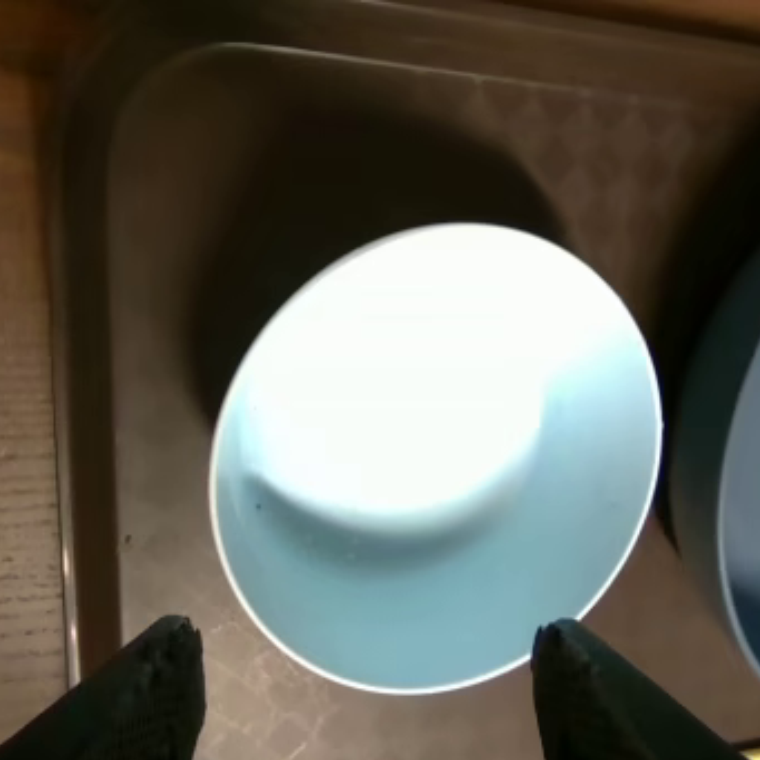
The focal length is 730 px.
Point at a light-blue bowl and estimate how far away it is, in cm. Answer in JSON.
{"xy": [437, 437], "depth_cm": 22.5}
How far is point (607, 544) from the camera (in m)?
0.202
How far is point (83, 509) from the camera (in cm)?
20.0
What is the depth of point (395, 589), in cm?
21.5
